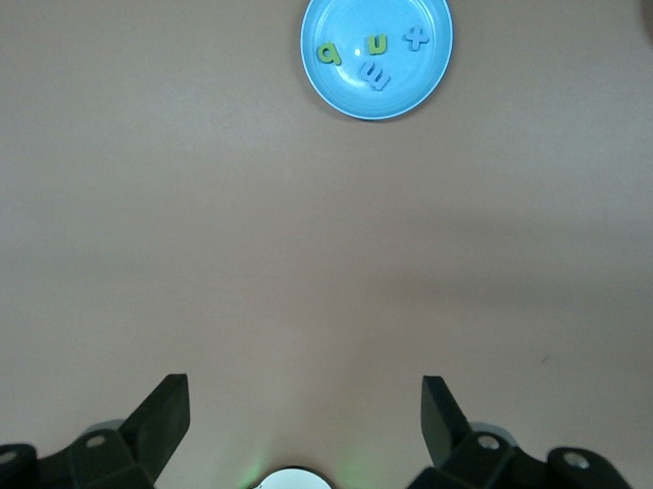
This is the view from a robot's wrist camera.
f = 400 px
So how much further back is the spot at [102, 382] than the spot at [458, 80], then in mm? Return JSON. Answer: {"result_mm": 140}
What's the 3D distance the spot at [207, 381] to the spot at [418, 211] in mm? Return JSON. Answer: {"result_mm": 449}
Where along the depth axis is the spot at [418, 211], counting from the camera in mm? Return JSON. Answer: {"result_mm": 585}
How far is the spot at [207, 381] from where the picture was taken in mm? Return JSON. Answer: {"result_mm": 670}
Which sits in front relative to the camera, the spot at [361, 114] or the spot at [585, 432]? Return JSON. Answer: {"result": "spot at [361, 114]"}
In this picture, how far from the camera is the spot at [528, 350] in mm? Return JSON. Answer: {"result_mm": 619}
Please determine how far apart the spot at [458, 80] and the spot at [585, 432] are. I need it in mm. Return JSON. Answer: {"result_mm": 593}
